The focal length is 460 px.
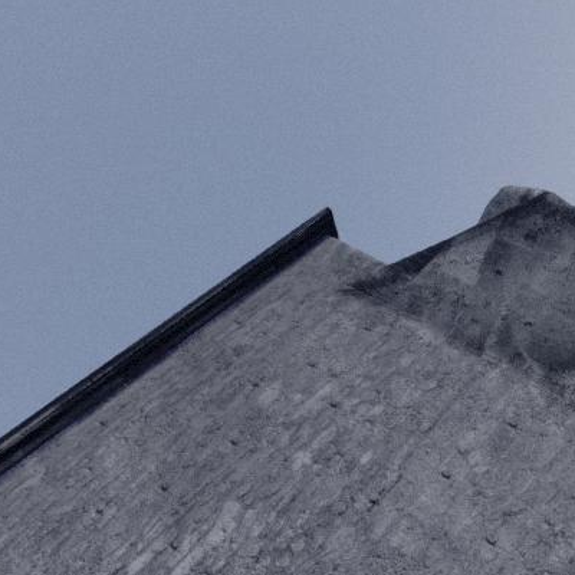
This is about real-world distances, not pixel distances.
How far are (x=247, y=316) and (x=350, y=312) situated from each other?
1148mm

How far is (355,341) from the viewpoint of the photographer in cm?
434

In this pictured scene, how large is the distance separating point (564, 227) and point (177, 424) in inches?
146

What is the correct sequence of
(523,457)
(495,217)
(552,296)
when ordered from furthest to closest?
(495,217) > (552,296) > (523,457)

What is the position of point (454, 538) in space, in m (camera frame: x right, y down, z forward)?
(1.11, 1.67, 2.79)

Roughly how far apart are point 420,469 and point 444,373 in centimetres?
90

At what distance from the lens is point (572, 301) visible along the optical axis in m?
3.28

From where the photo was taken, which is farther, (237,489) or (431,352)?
(431,352)

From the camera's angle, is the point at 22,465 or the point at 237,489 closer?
the point at 237,489

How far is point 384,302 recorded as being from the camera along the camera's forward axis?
15.1 feet

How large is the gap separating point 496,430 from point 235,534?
6.93 ft

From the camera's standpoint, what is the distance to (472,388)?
3.56m

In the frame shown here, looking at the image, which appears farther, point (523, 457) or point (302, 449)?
point (302, 449)

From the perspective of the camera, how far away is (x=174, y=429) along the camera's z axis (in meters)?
4.26

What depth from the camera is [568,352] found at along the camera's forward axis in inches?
128

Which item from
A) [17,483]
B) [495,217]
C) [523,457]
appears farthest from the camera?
[17,483]

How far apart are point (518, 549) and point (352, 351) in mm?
2128

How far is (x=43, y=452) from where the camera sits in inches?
180

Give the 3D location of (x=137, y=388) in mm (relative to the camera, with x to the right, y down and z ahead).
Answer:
(-1483, 1048, 4806)

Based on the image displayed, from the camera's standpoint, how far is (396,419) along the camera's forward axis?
3.59 meters

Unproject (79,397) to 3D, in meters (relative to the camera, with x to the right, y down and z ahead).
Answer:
(-1.99, 1.10, 4.73)

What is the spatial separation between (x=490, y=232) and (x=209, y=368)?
2967mm

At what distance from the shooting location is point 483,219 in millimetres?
4133
